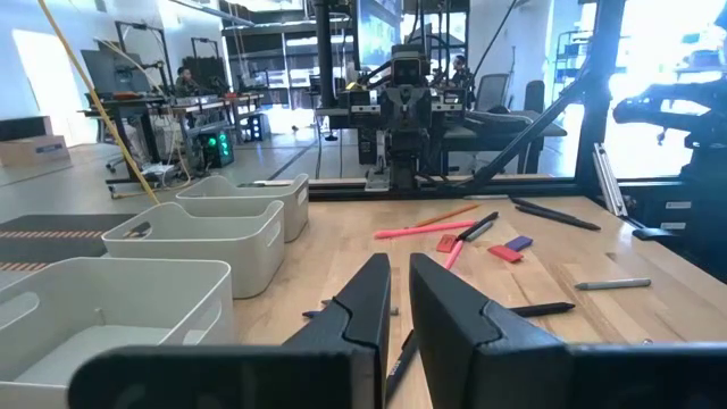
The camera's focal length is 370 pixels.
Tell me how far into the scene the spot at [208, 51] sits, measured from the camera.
4.78 m
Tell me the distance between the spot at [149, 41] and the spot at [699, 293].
5.37 m
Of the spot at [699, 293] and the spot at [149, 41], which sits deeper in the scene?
The spot at [149, 41]
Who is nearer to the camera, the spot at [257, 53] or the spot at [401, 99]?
The spot at [401, 99]
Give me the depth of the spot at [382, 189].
0.77 m
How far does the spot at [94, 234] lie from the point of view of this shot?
2.92 m
